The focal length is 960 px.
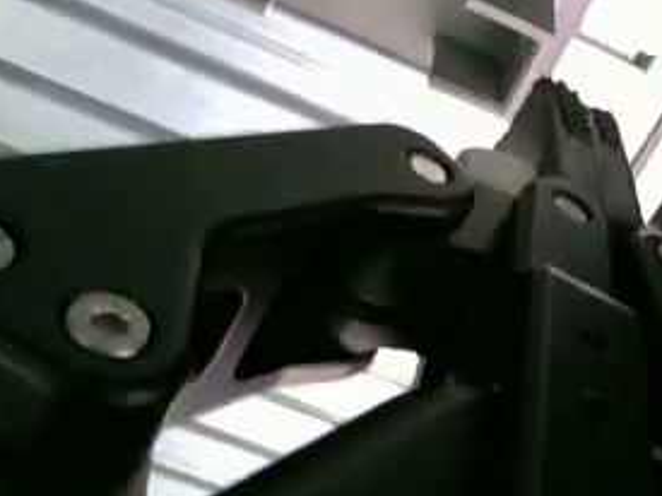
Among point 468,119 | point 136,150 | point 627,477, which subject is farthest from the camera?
point 468,119

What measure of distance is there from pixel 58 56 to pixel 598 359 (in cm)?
35.8

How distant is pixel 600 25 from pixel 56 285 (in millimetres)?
316

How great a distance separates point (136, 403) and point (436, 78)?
0.275 m

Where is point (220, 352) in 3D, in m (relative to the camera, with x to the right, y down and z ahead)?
(-0.012, 0.011, 0.108)

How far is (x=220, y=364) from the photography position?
0.109m

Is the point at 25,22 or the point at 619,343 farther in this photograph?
the point at 25,22

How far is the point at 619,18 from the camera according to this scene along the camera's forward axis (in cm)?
35.3

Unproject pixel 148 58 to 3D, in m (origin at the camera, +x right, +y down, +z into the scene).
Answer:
(-0.073, -0.077, 0.401)

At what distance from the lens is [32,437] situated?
77mm

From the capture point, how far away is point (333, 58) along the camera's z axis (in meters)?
0.386

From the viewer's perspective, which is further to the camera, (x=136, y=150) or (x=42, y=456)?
(x=136, y=150)

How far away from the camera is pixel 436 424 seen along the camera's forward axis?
8.4 centimetres

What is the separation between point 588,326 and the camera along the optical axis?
0.093 m

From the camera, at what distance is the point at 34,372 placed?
7.4 centimetres

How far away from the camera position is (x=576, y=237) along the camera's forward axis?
115mm

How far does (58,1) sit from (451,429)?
35.0 cm

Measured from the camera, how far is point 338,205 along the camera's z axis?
4.15 inches

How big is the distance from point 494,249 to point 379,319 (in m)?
0.016

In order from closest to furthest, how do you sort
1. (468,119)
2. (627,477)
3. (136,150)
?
(627,477) → (136,150) → (468,119)

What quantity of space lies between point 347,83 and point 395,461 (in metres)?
0.324

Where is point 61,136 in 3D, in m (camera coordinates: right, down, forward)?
(-0.114, -0.049, 0.431)

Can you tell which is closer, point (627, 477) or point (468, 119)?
point (627, 477)
